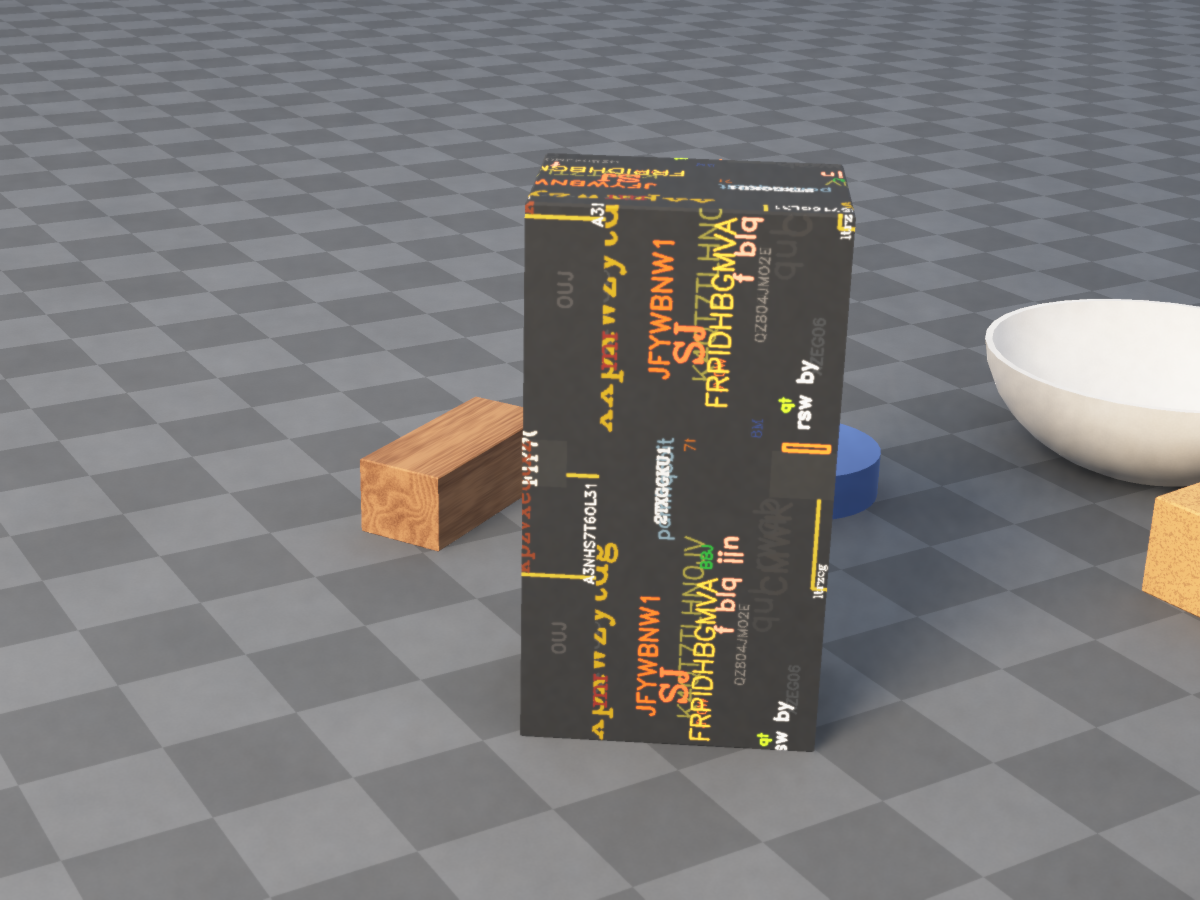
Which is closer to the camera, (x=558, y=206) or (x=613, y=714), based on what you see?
(x=558, y=206)

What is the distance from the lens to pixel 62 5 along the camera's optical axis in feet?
6.238

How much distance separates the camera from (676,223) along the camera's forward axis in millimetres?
515

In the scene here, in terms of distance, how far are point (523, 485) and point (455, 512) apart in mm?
166

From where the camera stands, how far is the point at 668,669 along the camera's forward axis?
0.568 metres

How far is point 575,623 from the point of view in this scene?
0.564 metres

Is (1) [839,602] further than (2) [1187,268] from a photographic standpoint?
No

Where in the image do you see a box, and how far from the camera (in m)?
(680, 446), 0.540 m

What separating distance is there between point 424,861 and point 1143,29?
64.40 inches

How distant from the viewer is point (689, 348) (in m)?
0.529

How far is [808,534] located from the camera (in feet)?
1.798

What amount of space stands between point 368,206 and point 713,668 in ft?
2.226

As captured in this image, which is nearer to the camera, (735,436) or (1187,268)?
(735,436)

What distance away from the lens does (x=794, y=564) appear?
0.552 meters

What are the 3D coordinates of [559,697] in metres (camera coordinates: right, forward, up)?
(-0.013, 0.574, -0.077)

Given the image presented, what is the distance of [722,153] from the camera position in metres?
1.345

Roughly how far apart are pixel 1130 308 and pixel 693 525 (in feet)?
1.287

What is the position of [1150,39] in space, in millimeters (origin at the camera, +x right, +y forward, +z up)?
(558, 1868, 416)
